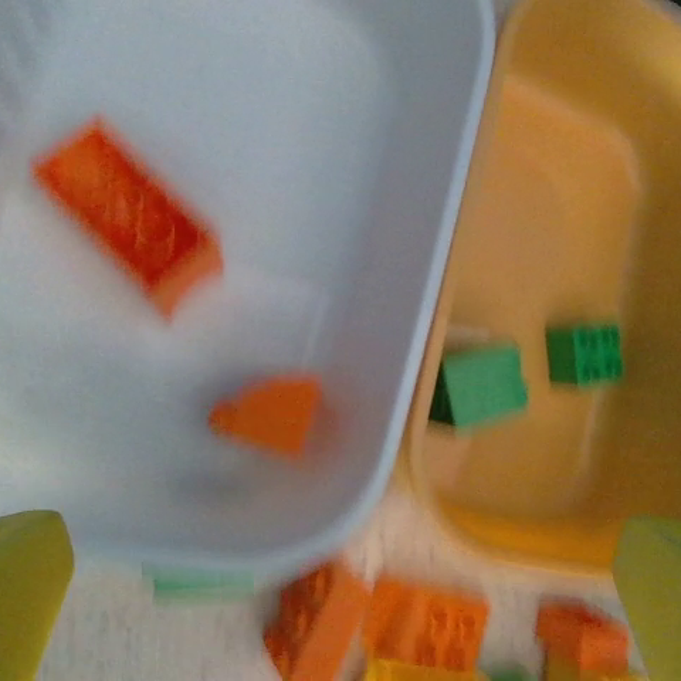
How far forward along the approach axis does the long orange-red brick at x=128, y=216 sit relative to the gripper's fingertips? 4.7 inches
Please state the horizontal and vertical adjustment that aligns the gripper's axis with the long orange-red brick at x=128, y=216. left: 2.9 inches, then up: 1.0 inches
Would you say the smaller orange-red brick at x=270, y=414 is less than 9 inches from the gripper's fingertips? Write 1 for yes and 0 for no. 1
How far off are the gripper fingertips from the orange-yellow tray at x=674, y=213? 11.5 inches
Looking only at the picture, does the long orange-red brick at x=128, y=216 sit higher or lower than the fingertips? higher
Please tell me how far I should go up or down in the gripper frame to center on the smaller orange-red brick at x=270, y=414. down: 1.8 inches
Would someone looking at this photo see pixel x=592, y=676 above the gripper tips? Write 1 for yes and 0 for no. 0
